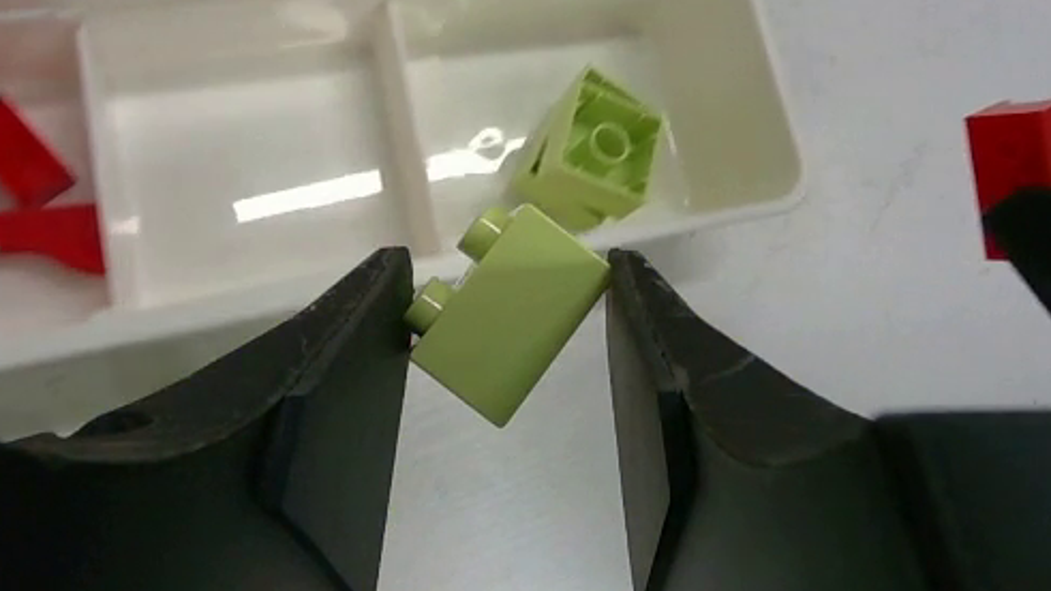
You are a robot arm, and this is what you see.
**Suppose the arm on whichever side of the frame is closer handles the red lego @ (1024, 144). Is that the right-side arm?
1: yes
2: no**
1

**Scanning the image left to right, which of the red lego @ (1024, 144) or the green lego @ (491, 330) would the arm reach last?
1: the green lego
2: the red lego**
2

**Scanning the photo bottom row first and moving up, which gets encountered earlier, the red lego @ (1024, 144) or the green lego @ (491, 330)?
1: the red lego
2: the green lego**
2

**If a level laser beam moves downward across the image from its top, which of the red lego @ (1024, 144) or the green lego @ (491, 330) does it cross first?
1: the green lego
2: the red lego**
2

